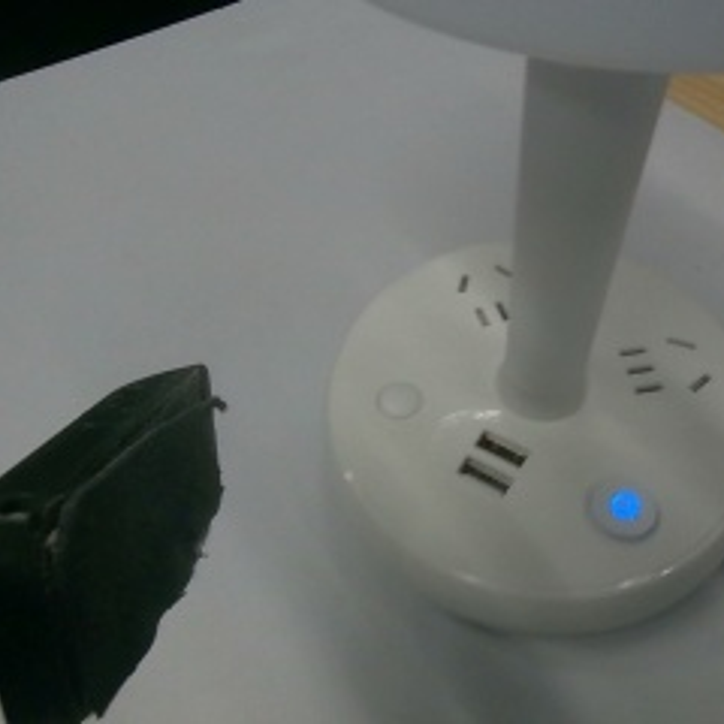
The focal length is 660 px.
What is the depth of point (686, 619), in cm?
16.8
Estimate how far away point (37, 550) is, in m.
0.06
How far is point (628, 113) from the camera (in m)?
0.10
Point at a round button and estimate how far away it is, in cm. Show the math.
Location: (622, 505)
Opposite edges: (589, 511), (656, 511)
Span in pixels = 656 - 589 = 67 px
Physical span ≈ 1.5 cm
Distance = focal length · physical span / span in pixels = 660 · 1.5 / 67 = 14.8 cm
